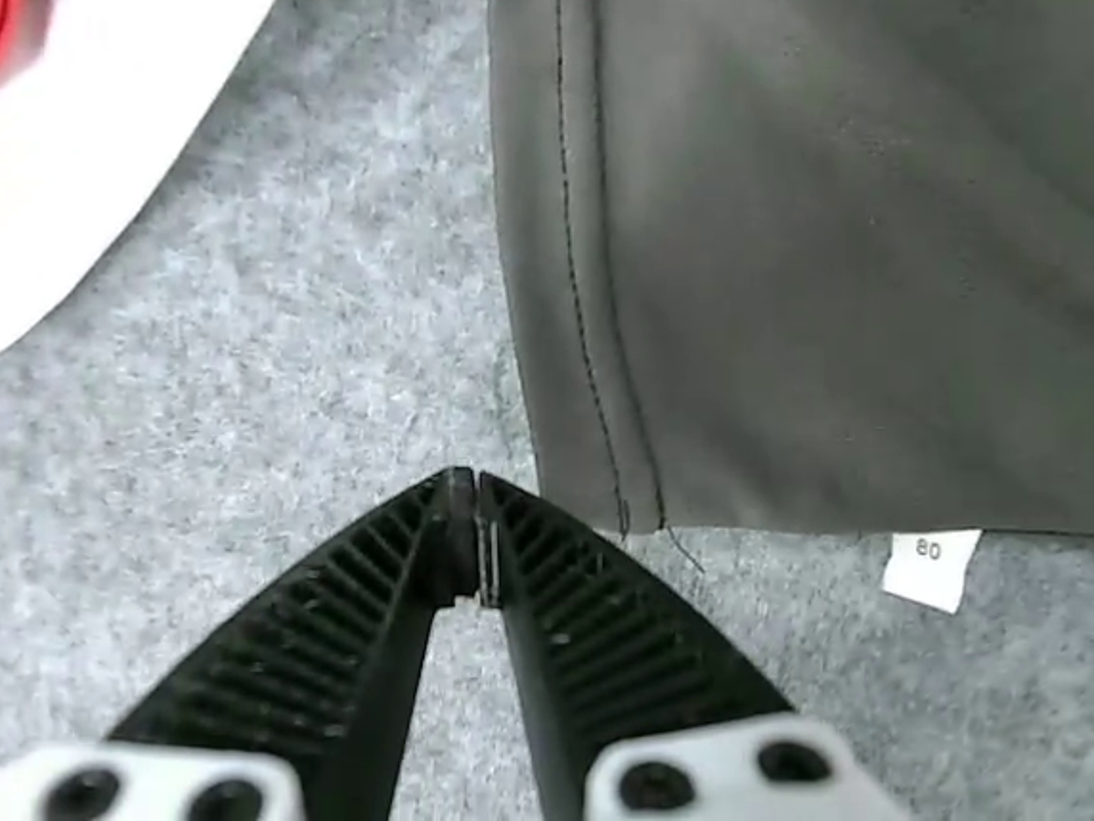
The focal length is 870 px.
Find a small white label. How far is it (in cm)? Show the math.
Location: (928, 565)
Edges: (890, 550), (967, 573)
Apparent size = √((967 − 890)² + (573 − 550)²) = 80 px
Real size ≈ 1.5 cm
Distance = focal length × real size ÷ apparent size = 870 × 1.5 ÷ 80 = 16.3 cm
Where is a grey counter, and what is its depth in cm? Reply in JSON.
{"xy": [209, 441], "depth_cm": 16.4}
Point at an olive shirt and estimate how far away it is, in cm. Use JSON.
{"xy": [838, 190], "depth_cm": 15.3}
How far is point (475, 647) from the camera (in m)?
0.171
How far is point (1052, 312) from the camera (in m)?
0.157
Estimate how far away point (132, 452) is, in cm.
16.4
